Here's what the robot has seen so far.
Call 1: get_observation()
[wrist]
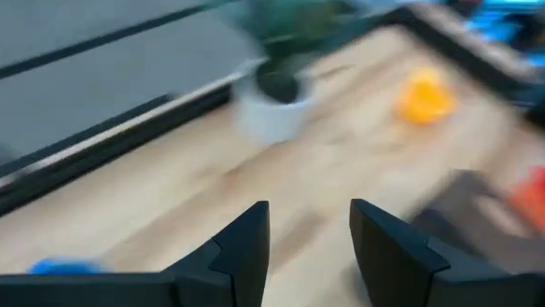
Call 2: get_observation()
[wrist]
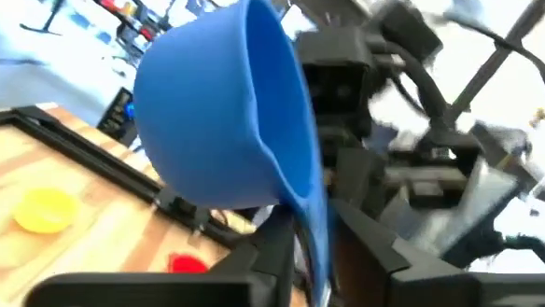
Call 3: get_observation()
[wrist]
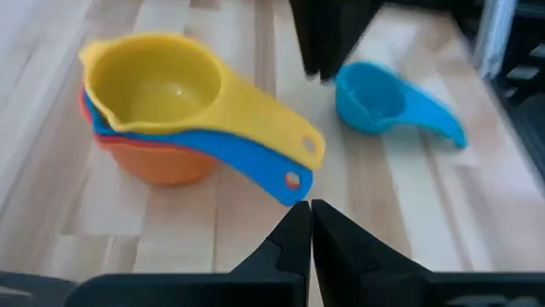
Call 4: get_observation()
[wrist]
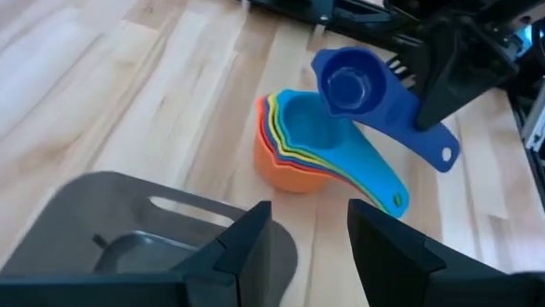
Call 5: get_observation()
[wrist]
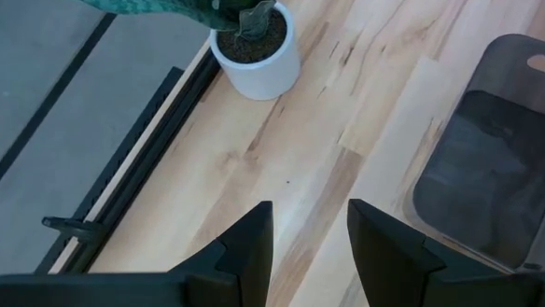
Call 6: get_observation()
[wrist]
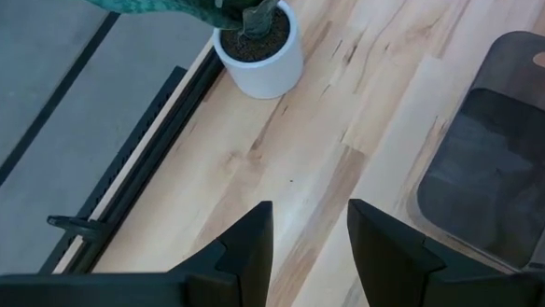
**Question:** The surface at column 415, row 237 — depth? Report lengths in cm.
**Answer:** about 7.3 cm

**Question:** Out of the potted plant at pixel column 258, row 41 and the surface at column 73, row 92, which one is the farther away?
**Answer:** the surface at column 73, row 92

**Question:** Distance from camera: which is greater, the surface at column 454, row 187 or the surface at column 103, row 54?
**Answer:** the surface at column 103, row 54

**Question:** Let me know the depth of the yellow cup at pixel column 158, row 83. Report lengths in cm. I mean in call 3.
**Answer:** about 19.5 cm

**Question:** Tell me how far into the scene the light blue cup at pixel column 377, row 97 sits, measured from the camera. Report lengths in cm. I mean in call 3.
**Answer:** about 25.7 cm

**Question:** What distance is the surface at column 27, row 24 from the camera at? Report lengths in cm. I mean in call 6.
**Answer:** about 195.9 cm

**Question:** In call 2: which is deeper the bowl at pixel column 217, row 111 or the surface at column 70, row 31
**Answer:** the surface at column 70, row 31

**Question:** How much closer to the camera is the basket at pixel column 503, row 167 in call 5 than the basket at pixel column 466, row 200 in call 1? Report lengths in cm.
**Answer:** 5.9 cm

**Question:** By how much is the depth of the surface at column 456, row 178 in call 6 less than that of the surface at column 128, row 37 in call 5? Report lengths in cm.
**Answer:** 143.5 cm

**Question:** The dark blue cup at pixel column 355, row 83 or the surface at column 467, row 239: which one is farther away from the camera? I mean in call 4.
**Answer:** the surface at column 467, row 239

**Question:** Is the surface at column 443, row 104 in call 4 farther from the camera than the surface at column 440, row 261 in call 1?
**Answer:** yes

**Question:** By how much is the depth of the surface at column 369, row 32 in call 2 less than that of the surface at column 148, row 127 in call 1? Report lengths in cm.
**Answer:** 16.1 cm

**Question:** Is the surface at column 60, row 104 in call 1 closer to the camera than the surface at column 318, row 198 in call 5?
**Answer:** no

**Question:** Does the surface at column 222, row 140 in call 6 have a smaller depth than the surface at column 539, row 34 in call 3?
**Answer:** yes

